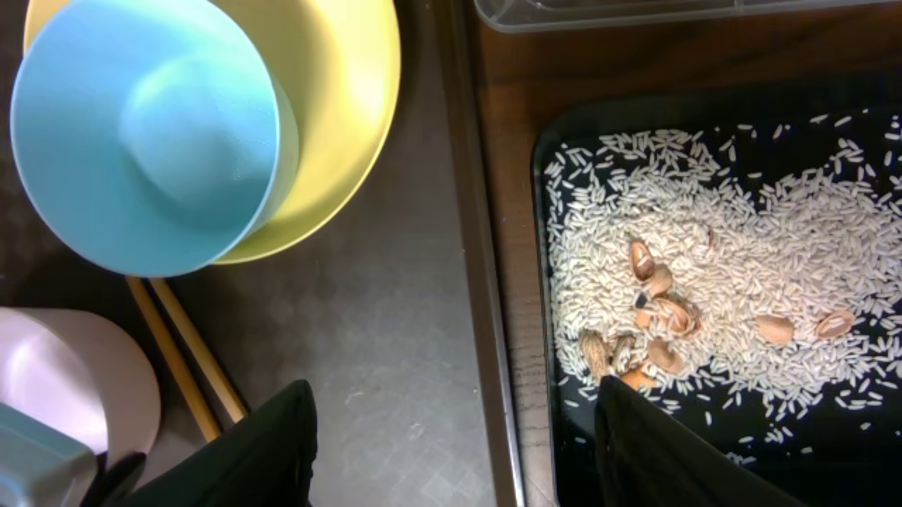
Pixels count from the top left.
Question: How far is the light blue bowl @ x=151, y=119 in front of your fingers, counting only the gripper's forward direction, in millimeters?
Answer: 168 mm

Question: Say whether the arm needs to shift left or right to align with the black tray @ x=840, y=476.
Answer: Right

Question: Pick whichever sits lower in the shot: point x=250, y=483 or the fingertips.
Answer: Point x=250, y=483

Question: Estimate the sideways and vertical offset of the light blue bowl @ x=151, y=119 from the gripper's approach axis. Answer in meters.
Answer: Left by 0.153 m and up by 0.036 m

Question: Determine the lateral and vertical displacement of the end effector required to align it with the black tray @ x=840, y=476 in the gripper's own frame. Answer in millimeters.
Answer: Right by 186 mm and down by 115 mm

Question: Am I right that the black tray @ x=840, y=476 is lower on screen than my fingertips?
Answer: Yes

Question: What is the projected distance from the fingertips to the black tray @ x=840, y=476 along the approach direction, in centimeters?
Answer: 8.1 cm

